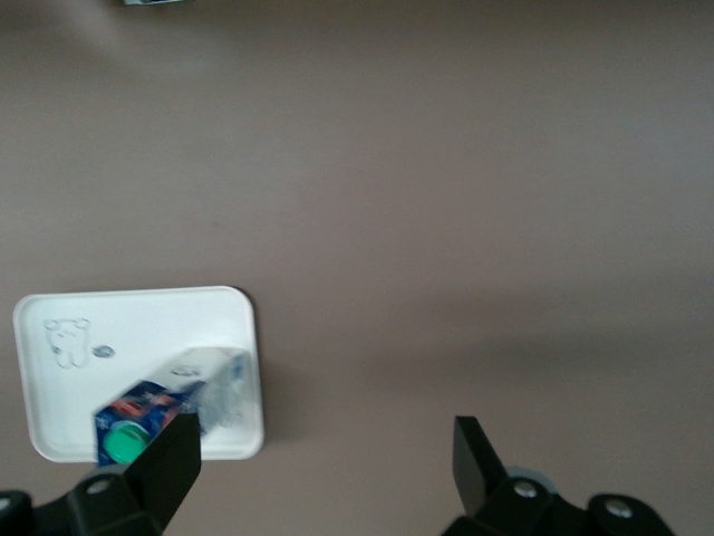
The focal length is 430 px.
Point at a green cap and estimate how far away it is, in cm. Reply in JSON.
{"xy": [127, 440], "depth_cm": 34.8}
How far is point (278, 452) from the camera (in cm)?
55.1
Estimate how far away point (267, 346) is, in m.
0.538
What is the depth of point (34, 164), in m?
0.534
